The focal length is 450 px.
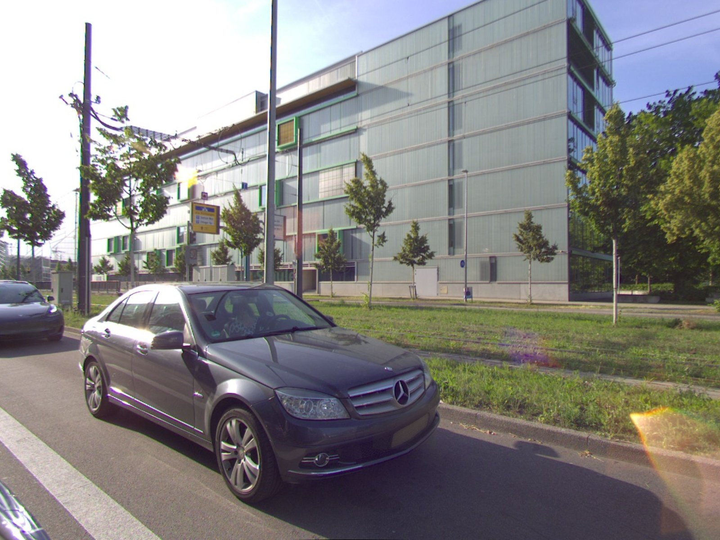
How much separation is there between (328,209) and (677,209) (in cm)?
3520

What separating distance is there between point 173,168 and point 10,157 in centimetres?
1147

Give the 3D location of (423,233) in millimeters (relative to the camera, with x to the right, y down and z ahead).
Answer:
(6205, -3443, 43814)

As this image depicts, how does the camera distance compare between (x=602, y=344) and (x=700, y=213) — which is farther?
(x=700, y=213)

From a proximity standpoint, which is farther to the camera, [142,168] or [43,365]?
[142,168]

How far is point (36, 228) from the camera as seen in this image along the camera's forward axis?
18.5 metres

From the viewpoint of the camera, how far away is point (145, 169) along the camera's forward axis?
1246cm

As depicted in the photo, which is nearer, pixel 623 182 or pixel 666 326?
pixel 623 182

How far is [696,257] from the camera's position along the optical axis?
32.6m

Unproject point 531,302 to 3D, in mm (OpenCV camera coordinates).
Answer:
(12107, 2239, 31878)

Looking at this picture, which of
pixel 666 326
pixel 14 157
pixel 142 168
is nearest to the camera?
pixel 142 168

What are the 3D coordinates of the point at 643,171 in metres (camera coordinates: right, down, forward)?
(8.35, -2.82, 13.33)

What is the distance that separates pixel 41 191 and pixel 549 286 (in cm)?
3359

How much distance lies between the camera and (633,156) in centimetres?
1252

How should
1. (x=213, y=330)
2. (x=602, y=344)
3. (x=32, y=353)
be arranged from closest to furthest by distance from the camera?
(x=213, y=330) < (x=32, y=353) < (x=602, y=344)

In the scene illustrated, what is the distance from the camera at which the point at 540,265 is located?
36593mm

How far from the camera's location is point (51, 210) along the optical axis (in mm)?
19125

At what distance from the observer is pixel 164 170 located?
42.2 ft

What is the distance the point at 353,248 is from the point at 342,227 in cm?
290

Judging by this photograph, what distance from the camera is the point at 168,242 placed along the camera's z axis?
254ft

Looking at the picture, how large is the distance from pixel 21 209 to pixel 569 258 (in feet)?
115

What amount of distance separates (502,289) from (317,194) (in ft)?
82.5

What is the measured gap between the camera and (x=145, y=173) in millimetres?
12296
